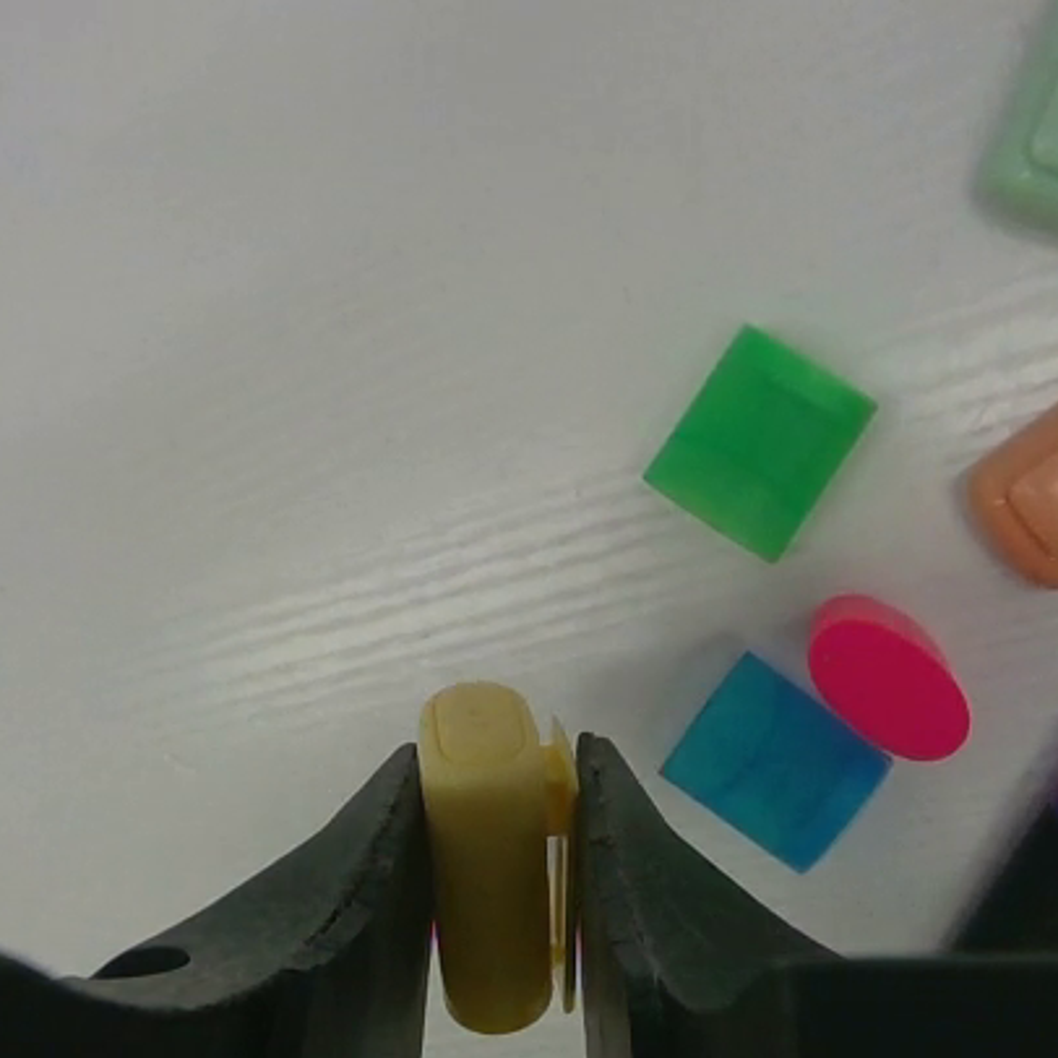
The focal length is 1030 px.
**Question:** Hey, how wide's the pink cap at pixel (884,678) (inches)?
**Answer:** 0.7 inches.

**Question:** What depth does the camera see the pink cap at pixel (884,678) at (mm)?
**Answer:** 149 millimetres.

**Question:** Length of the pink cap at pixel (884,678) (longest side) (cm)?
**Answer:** 2.8 centimetres.

